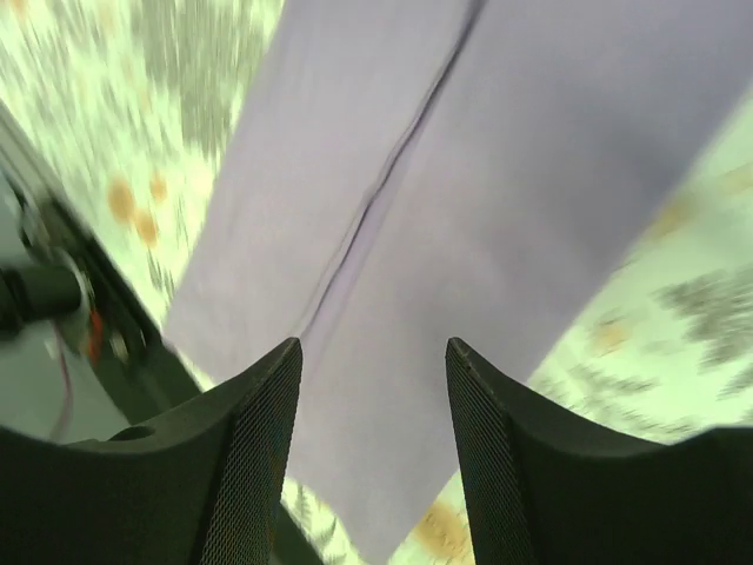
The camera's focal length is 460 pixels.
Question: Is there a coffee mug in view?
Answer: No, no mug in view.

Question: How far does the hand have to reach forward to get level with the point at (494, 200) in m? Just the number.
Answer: 0.093

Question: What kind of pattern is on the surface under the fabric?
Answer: Blurry floral-looking print with orange and grey-green patches

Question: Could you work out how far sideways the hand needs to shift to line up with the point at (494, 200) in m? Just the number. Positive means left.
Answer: -0.057

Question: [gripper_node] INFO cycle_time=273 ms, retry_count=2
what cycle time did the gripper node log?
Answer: 273 ms

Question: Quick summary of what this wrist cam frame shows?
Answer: Two black gripper fingers are over a pale lavender-grey piece of fabric with a fold or seam along it, lying on a light surface with a floral-looking print.

